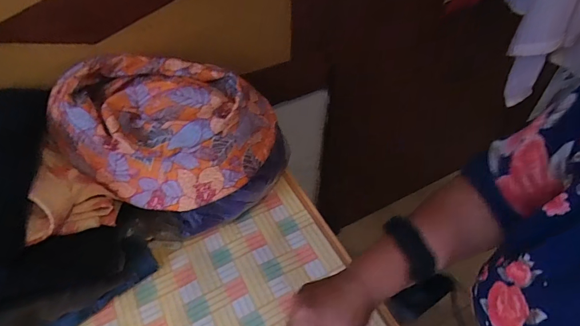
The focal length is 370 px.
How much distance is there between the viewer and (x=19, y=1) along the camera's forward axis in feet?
1.415

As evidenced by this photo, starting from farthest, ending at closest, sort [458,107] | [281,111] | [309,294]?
[458,107] > [281,111] > [309,294]

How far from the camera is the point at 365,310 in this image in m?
0.353

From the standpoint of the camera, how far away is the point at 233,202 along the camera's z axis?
0.513 m

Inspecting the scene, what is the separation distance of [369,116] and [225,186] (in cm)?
75.1

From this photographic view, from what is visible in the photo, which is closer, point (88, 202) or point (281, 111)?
point (88, 202)

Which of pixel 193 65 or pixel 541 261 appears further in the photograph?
pixel 193 65

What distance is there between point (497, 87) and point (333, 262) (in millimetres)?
977

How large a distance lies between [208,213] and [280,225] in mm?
116

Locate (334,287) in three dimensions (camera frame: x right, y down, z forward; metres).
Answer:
(0.044, 0.123, 0.364)

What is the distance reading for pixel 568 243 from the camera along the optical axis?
23.0cm

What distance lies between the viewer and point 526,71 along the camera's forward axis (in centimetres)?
83.3

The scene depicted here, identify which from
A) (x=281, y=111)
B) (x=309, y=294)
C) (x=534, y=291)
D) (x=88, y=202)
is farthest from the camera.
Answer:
(x=281, y=111)

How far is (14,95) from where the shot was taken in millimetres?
474

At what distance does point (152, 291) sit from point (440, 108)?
3.386 ft

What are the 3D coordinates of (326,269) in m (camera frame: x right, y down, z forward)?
(0.053, 0.152, 0.527)

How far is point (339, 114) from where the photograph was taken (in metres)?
1.077

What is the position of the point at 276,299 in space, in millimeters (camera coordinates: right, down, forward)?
(-18, 184, 496)

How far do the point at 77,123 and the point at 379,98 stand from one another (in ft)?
2.656

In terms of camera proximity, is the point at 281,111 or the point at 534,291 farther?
the point at 281,111

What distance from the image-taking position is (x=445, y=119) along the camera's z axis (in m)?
1.253

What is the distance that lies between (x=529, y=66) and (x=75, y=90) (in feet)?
2.905

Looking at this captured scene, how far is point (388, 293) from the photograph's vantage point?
0.358 meters
